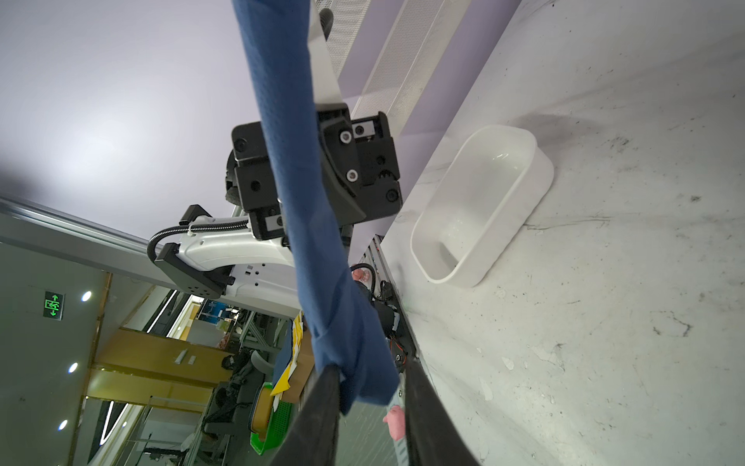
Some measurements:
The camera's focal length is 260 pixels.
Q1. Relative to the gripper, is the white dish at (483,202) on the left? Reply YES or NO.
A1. NO

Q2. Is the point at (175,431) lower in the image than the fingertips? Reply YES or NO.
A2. YES

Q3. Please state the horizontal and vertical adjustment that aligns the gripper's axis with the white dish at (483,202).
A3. 20.8 centimeters to the right / 8.6 centimeters down

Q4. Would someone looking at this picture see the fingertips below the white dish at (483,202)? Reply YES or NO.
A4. YES

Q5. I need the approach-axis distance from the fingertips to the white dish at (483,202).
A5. 36.4 centimeters

